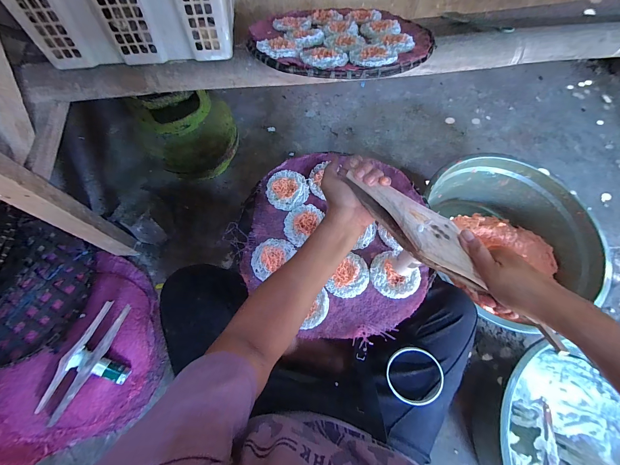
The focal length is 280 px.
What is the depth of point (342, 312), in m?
0.48
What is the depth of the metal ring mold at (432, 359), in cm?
47.3
